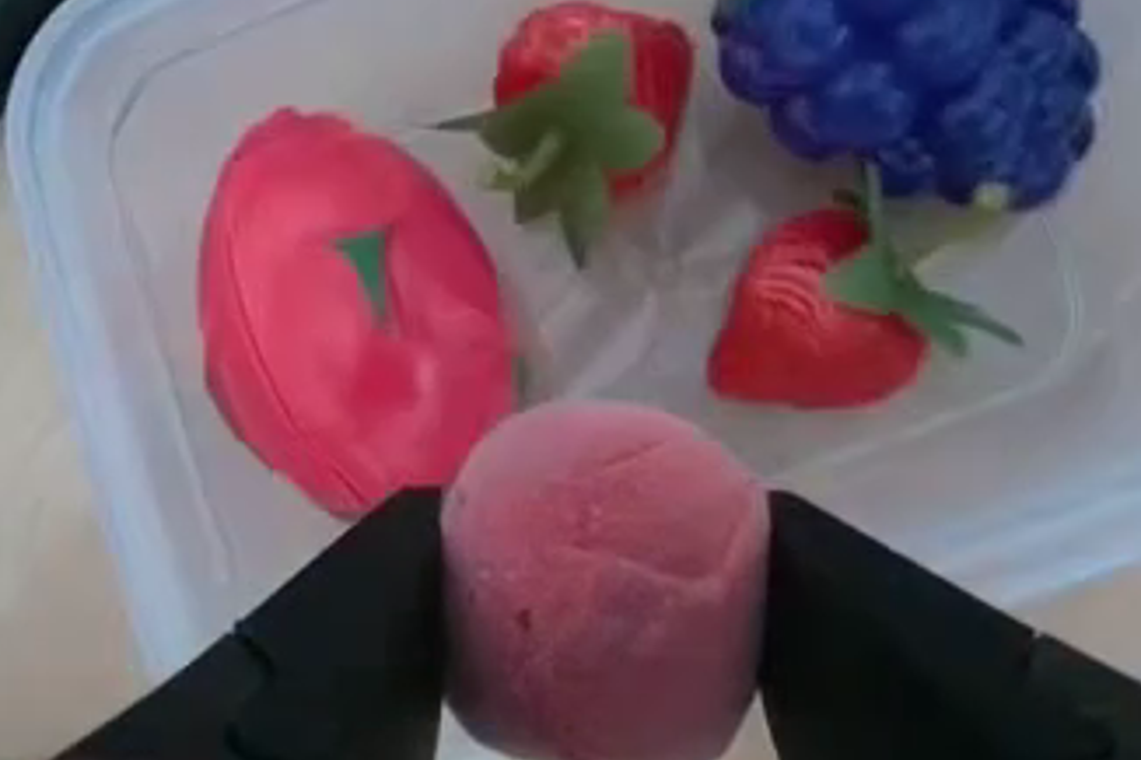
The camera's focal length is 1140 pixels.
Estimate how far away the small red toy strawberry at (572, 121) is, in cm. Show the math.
Real size ≈ 3.6 cm
Edge pixels: (514, 200), (650, 17)
Size in the image = √((650 - 514)² + (200 - 17)²) = 228 px
Depth = focal length × real size / size in the image = 1140 × 3.6 / 228 = 18.0 cm
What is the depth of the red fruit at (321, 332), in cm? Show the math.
Real size ≈ 4.6 cm
Edge pixels: (231, 423), (454, 200)
Size in the image = √((454 - 231)² + (423 - 200)²) = 315 px
Depth = focal length × real size / size in the image = 1140 × 4.6 / 315 = 16.6 cm
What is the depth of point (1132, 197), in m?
0.192
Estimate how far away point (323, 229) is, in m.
0.160
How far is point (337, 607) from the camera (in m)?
0.078
